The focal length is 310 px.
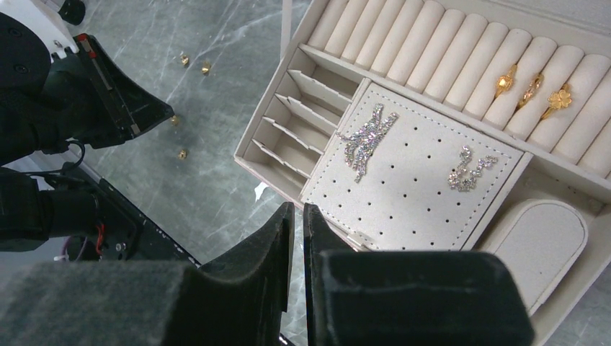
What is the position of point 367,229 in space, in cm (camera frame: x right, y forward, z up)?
(3.7, 20.3, -3.8)

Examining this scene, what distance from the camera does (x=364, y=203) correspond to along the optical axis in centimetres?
20.6

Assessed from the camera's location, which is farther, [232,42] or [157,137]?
[157,137]

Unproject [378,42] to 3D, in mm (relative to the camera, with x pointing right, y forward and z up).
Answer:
(48, 220, 91)

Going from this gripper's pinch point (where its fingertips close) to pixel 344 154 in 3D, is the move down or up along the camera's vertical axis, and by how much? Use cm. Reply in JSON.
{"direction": "up", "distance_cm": 3.0}

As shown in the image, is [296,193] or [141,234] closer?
[296,193]

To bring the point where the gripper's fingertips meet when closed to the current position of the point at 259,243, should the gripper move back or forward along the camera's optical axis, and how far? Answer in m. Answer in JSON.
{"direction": "back", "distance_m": 0.053}

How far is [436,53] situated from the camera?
20.3 centimetres

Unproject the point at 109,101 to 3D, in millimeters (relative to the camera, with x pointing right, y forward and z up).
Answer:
(-186, 286, 65)

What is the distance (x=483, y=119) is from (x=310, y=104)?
0.132 m

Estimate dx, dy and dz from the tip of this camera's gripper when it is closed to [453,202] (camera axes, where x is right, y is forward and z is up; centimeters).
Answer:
(9.1, 3.6, 0.0)

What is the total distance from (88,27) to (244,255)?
59.0 centimetres

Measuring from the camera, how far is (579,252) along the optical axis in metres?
0.152

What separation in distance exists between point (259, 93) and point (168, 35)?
6.90 inches

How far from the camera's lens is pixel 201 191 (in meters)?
0.372

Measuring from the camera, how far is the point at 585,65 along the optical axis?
169 mm

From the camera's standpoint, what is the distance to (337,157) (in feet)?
0.706

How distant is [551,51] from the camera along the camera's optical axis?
176 millimetres

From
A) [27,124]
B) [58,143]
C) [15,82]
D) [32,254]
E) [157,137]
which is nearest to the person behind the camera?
[15,82]

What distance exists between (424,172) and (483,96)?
58mm

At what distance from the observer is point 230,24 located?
368mm

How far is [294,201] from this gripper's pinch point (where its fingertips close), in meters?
0.071

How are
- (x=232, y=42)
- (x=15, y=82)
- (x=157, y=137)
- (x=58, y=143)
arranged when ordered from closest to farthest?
(x=15, y=82) < (x=58, y=143) < (x=232, y=42) < (x=157, y=137)

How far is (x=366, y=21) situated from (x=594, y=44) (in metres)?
0.132

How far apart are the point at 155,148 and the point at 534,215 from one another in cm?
41.0

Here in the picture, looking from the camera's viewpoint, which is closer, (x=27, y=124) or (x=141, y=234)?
(x=27, y=124)

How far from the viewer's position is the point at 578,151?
168 mm
